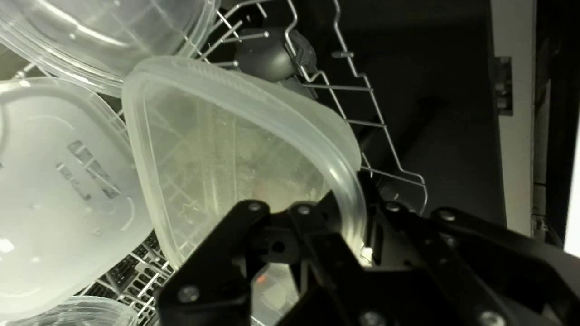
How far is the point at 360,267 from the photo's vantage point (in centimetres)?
8.8

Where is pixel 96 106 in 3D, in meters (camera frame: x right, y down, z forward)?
(-0.145, -0.042, 0.247)

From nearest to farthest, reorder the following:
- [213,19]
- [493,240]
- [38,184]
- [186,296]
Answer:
[186,296]
[493,240]
[38,184]
[213,19]

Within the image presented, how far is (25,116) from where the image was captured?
217 mm

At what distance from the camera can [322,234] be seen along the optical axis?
0.103 meters

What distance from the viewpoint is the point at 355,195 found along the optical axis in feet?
0.468

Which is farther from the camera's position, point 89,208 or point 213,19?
point 213,19

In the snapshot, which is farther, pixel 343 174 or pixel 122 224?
pixel 122 224

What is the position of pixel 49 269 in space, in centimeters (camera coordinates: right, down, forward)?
(-17.2, 7.5, 23.6)

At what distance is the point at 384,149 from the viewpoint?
442mm

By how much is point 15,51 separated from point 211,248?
239mm

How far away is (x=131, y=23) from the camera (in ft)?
0.865

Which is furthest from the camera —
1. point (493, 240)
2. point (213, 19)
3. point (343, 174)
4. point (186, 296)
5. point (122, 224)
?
point (213, 19)

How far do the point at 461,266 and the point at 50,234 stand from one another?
0.259 m

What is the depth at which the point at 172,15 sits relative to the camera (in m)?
0.290

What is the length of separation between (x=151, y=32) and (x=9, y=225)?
0.578 ft

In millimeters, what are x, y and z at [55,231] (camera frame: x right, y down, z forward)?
(-167, 48, 234)

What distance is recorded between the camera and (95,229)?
0.250 meters

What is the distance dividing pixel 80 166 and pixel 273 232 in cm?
19.4

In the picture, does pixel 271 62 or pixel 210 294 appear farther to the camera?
pixel 271 62

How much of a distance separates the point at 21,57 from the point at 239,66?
7.57 inches

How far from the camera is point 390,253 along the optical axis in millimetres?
116
